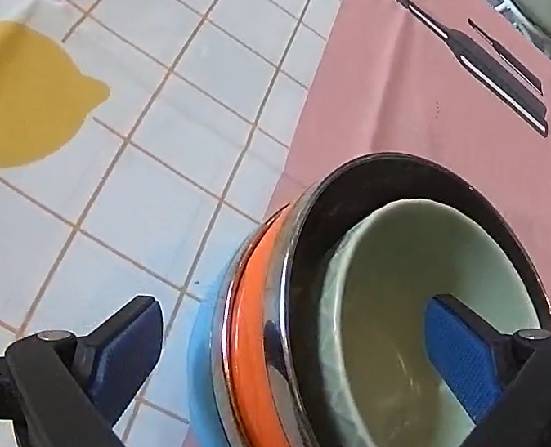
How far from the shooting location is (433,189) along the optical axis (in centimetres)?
19.2

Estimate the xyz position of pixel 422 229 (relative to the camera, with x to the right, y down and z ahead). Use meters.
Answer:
(0.045, 0.002, 0.185)

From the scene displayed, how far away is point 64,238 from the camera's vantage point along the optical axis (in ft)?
0.703

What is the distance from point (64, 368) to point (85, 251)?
0.134m

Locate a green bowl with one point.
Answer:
(414, 312)

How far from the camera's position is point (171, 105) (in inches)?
10.42

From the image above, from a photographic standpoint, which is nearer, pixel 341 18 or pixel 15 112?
pixel 15 112

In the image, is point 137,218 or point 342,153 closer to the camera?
point 137,218

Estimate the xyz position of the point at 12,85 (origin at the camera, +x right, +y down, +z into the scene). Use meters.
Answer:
(-0.106, -0.053, 0.224)

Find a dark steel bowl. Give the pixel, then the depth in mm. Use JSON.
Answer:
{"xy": [422, 181], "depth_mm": 189}

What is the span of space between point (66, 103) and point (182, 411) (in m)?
0.129

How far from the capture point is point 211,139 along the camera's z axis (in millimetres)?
270

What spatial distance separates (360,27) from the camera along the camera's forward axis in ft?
1.222

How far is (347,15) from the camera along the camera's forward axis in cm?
36.9

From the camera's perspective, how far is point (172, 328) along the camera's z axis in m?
0.225

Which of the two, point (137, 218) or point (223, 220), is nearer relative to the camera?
point (137, 218)

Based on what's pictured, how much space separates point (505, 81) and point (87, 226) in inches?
14.40

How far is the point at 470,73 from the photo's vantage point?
427 millimetres

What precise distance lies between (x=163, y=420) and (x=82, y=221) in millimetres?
79
